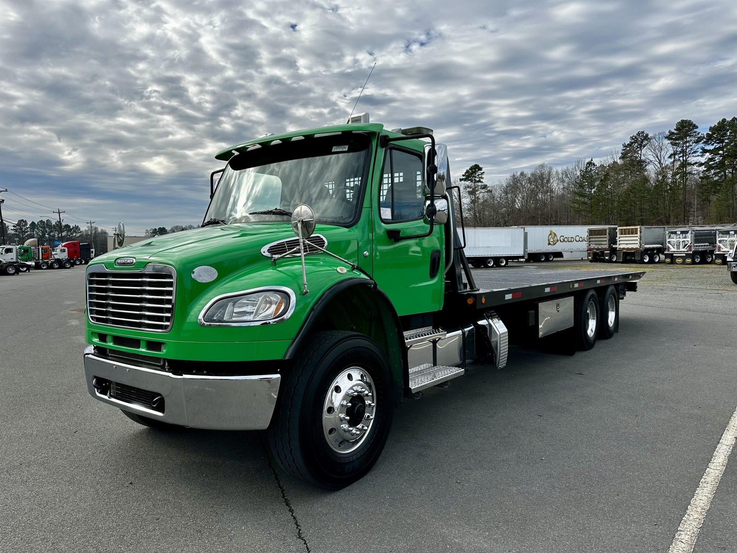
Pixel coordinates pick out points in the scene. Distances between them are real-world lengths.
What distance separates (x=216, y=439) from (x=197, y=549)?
1677mm

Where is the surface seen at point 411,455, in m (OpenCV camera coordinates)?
(0.33, 1.37, 3.98)

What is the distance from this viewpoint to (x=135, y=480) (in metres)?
3.58

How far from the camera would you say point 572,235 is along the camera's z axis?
47.5 m

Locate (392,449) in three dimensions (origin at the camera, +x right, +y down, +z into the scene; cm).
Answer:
(19, 137, 411)

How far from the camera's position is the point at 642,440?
427cm

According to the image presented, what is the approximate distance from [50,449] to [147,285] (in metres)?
2.03

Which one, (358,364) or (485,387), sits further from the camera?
(485,387)

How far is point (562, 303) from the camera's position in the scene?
24.0 ft

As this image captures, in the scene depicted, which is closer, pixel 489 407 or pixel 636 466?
pixel 636 466

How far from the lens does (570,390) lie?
5828mm

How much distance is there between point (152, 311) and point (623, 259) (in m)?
48.1

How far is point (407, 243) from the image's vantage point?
14.5 feet

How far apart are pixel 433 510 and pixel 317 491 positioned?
78cm

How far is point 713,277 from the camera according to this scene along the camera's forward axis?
25.0 meters

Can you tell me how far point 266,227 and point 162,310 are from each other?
103 centimetres

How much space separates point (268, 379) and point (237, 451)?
140 cm

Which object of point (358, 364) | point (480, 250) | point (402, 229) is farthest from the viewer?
point (480, 250)

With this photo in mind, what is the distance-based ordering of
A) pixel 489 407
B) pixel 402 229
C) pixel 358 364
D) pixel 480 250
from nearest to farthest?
pixel 358 364, pixel 402 229, pixel 489 407, pixel 480 250

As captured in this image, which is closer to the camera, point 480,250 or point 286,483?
point 286,483

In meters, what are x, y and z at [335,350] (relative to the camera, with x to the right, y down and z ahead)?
(-0.21, 0.47, 3.31)

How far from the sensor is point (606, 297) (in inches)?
350

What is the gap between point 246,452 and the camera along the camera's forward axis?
4.05 m
